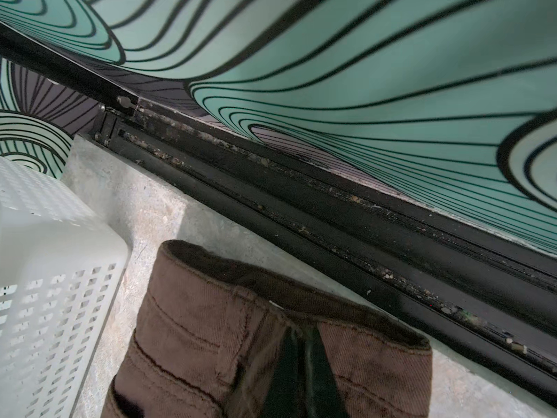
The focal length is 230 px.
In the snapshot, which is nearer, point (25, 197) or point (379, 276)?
point (379, 276)

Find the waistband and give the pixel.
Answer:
[210, 318]

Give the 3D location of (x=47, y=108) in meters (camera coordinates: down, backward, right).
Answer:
(-0.125, -0.337, -0.303)

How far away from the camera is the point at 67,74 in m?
0.32

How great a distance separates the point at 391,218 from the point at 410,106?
5.31 inches

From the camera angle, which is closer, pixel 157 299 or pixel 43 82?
pixel 157 299

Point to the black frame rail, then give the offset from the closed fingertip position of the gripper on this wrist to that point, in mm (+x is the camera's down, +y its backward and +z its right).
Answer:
[354,224], offset (-37, -104, 59)

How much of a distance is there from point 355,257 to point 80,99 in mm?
425

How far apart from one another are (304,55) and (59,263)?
229 millimetres

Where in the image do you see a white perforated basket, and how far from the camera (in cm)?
(29, 253), 17.7 cm

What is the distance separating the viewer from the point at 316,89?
89mm

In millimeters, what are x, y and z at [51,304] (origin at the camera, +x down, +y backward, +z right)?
(70, -202, -177)

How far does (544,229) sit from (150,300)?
0.23 meters

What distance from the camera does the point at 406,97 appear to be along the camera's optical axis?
0.07 meters

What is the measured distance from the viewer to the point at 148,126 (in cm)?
35.9

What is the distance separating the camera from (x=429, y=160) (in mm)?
99

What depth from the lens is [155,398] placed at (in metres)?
0.15

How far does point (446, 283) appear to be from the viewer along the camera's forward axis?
0.14m

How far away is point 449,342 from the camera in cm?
13.3

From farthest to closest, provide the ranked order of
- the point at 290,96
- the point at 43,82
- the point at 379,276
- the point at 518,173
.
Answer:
the point at 43,82 → the point at 379,276 → the point at 290,96 → the point at 518,173
